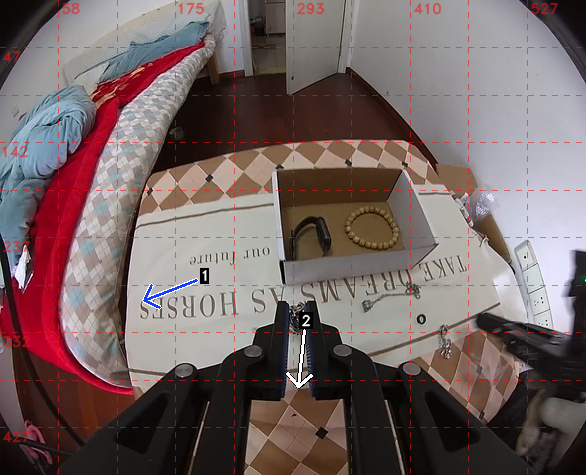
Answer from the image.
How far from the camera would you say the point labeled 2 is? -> 8.5in
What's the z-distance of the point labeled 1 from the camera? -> 10.0in
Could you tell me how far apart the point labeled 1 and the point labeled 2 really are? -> 9.0in
